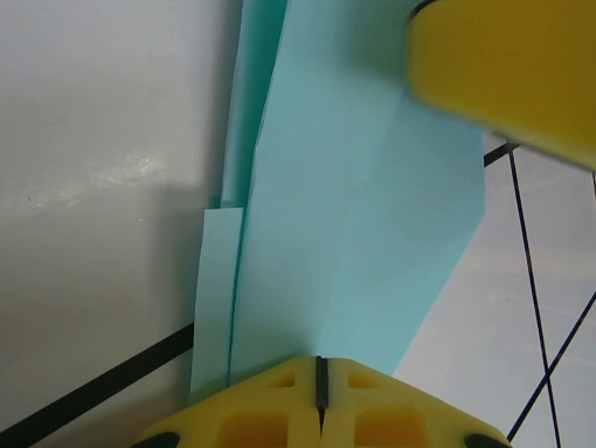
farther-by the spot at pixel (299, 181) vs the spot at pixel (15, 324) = 0.028 m.
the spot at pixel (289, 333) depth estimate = 0.093 m.
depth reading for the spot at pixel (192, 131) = 0.083 m.
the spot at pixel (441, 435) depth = 0.063 m.
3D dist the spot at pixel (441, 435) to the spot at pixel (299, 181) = 0.052 m.
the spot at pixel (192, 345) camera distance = 0.083 m.
